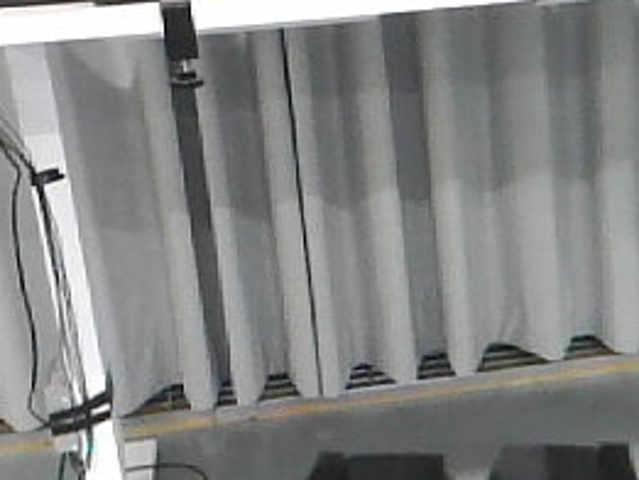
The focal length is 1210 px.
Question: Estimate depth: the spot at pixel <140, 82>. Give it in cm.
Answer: 195.9

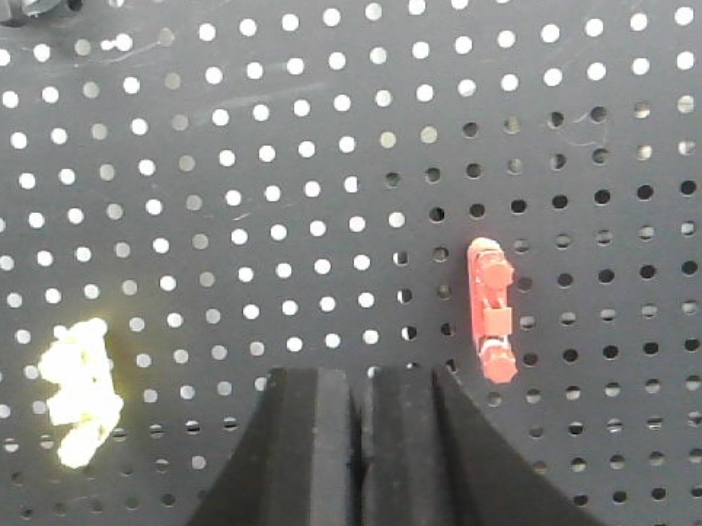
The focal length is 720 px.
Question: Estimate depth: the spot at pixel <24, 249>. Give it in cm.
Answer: 30.1

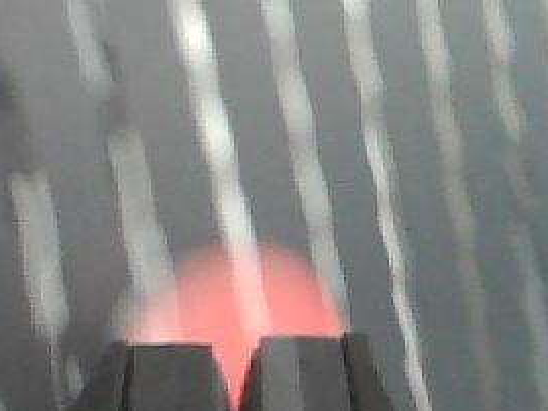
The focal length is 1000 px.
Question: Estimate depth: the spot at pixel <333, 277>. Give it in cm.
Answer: 18.2

